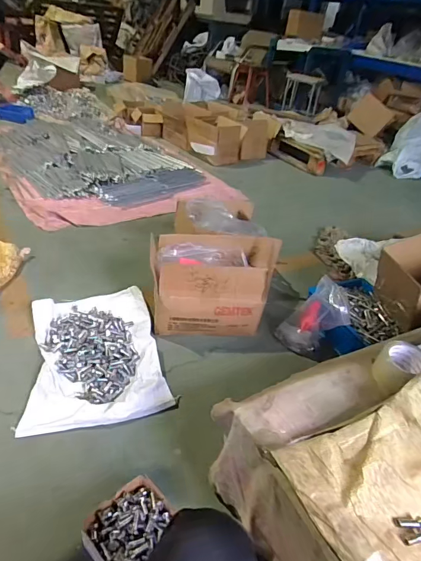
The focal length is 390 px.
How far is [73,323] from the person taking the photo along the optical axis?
4.173 feet

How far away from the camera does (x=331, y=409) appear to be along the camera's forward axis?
2.390 ft

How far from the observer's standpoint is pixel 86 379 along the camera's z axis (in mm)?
1095

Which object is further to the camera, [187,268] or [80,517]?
[187,268]

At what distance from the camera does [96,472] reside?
89.0 centimetres

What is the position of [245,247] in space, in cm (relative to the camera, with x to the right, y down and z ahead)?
(12.6, -12.0, 141.1)

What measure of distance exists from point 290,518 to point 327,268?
1.391m

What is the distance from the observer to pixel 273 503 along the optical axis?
646mm

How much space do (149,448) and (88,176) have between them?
1.772 metres

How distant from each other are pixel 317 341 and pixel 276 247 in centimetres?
36.8

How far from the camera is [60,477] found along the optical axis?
85.7 centimetres

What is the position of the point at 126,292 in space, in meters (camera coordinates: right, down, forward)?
(-0.313, 0.043, 1.434)

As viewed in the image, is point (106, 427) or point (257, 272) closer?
point (106, 427)

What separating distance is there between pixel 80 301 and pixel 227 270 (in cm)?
57.5

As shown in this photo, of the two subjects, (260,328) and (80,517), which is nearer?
(80,517)

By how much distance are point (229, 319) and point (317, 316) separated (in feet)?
0.927

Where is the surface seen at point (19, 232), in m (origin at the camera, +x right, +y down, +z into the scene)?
(-0.892, -0.225, 1.805)

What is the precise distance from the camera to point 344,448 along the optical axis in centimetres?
62.2

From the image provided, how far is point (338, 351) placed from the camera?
1334 millimetres

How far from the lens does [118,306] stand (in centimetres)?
137.8

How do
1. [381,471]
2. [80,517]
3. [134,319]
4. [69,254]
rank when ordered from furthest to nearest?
1. [69,254]
2. [134,319]
3. [80,517]
4. [381,471]

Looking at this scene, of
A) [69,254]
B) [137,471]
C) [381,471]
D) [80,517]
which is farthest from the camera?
[69,254]

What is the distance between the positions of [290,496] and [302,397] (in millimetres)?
191
